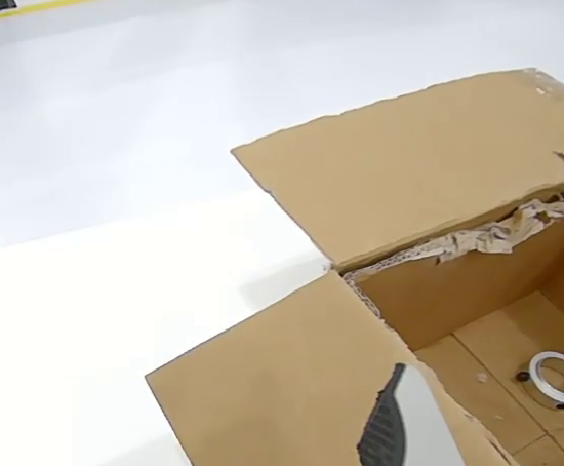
* **3D dist the spot at <93, 159> to the spot at <125, 14>:** 1.1 m
* **farther from camera (the spot at <328, 5> vs the spot at <395, 93>):** The spot at <328, 5>
* **additional distance the spot at <125, 14> beyond the spot at <548, 414>:** 2.0 m
* **range to the spot at <534, 173>:** 0.4 m
* **3D distance between the spot at <395, 93> and the spot at <548, 414>:** 1.9 m
* **the spot at <178, 200> depth from viewpoint:** 1.6 m
* **the spot at <93, 159> depth (from camera):** 1.7 m
